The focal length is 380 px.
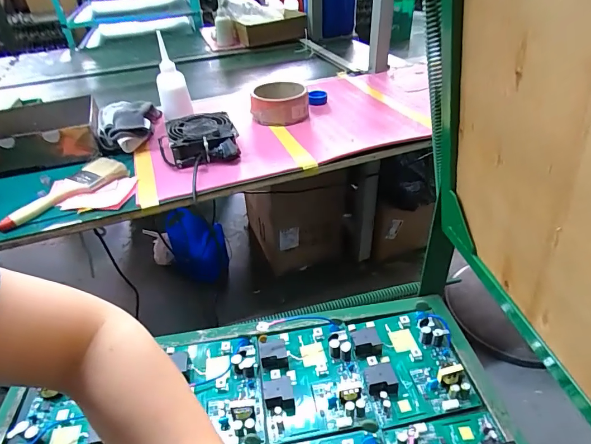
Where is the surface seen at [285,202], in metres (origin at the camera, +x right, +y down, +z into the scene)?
(-0.037, -0.070, 1.345)

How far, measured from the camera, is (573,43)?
0.203 meters

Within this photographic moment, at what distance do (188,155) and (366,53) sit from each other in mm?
845

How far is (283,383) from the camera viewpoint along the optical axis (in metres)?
0.419

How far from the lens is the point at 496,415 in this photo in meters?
0.396

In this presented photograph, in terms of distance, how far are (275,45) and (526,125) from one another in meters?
1.153

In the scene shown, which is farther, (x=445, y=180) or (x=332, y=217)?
(x=332, y=217)

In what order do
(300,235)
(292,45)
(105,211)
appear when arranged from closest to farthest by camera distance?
(105,211)
(292,45)
(300,235)

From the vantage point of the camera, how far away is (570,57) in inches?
8.13

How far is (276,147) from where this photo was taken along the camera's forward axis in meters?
0.711

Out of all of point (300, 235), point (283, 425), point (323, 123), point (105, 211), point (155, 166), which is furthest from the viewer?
point (300, 235)

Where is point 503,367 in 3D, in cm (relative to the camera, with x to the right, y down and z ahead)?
(62.3, 43.4, 113.6)

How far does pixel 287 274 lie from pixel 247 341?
101.4cm

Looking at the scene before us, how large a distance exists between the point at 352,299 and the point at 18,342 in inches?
15.88

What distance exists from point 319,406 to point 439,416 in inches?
4.98

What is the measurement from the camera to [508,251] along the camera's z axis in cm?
32.9

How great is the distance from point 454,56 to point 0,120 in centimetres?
81.8

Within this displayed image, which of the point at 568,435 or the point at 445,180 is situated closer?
the point at 445,180

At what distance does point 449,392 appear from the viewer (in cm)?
41.3

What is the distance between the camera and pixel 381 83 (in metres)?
1.006

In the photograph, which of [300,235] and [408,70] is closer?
[408,70]

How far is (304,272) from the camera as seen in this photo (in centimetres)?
148.3

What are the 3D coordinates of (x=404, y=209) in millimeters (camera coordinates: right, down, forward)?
(378, -42, 1321)
